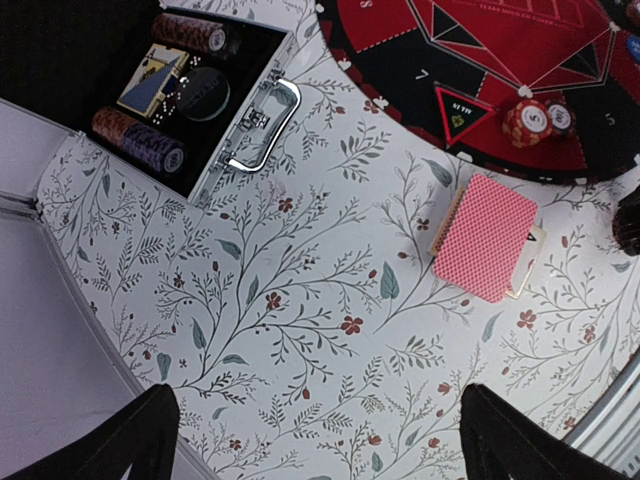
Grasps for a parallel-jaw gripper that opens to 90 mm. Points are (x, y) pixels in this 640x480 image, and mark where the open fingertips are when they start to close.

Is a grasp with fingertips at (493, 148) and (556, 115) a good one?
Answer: Yes

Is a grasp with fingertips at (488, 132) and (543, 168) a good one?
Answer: No

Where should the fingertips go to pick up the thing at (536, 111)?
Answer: [[501, 104], [547, 151]]

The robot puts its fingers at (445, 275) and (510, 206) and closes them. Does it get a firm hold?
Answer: No

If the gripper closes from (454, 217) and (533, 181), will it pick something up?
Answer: No

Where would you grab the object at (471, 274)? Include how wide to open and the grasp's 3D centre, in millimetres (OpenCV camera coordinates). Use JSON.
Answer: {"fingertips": [[435, 221], [520, 258]], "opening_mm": 86, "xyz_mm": [140, 4, 272]}

